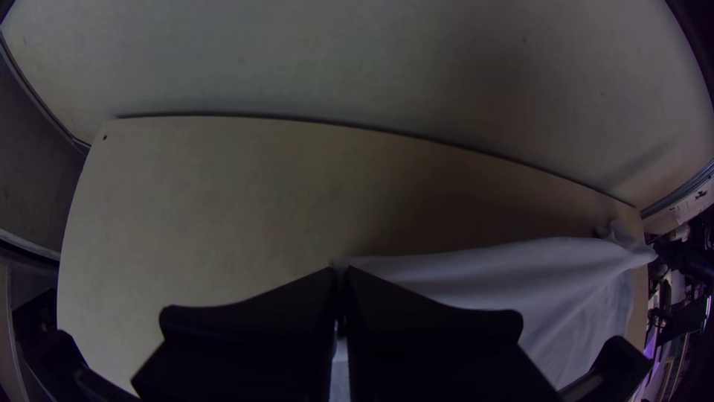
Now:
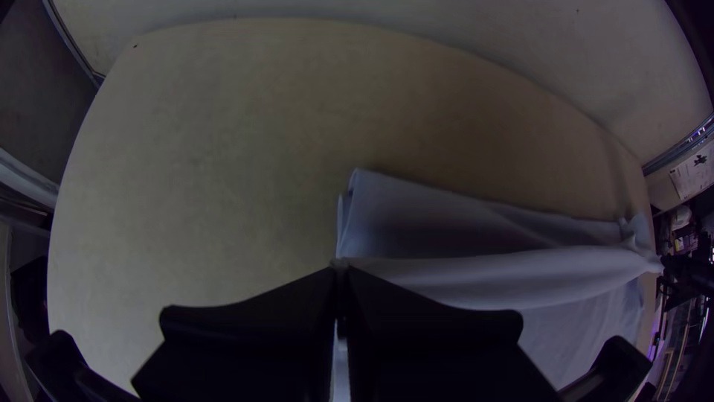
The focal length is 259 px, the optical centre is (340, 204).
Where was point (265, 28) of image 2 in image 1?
[237, 130]
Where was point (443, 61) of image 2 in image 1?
[439, 165]
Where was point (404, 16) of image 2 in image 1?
[397, 110]
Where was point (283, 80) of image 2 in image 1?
[256, 219]
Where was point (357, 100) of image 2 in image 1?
[335, 246]
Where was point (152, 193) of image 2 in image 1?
[145, 332]
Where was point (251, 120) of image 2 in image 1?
[225, 271]
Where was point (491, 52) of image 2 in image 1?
[495, 141]
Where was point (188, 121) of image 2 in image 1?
[165, 262]
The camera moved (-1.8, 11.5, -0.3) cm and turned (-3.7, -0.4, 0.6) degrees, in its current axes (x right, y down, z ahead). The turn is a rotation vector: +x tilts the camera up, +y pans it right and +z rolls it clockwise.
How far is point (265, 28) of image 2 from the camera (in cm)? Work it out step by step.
Match in image 1: (237, 130)
Lens distortion: too large to triangulate
Depth by eye ≈ 23.7 cm
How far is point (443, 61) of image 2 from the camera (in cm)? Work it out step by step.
Match in image 1: (439, 165)
Lens distortion: too large to triangulate
Depth by eye ≈ 26.1 cm
